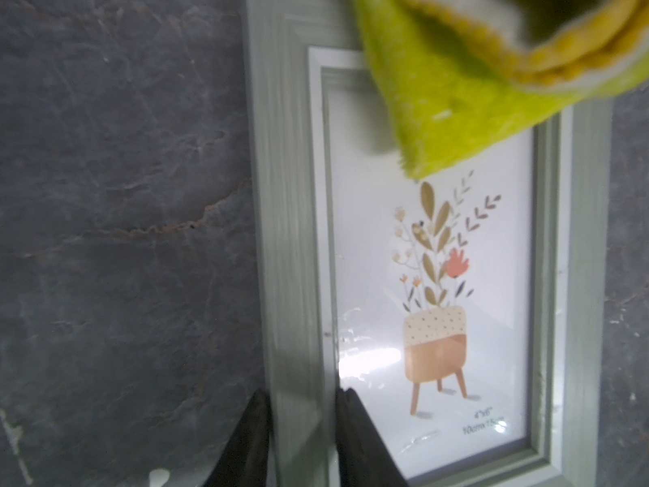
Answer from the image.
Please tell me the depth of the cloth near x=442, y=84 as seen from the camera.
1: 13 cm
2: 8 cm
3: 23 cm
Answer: 2
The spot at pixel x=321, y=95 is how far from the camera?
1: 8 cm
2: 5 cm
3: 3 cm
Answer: 1
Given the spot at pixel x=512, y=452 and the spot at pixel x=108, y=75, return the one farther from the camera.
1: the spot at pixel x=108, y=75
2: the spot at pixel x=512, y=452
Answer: 2
